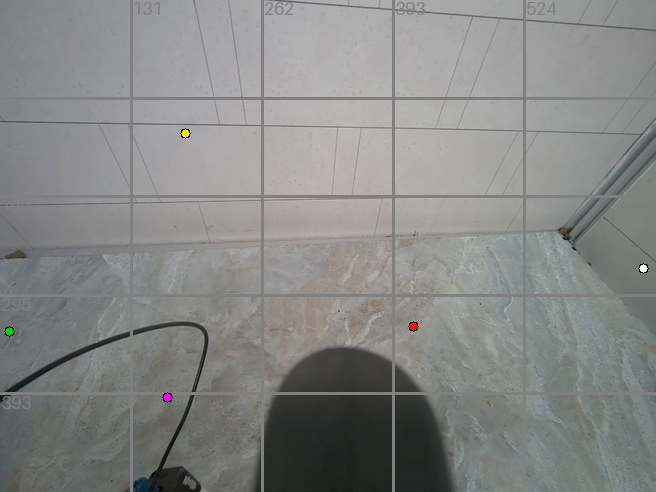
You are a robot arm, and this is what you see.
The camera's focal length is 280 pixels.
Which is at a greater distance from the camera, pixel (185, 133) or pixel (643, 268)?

pixel (643, 268)

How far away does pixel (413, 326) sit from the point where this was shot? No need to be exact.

427 mm

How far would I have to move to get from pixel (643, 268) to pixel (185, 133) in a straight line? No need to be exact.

833 mm

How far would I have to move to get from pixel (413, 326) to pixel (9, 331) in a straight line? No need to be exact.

581 mm

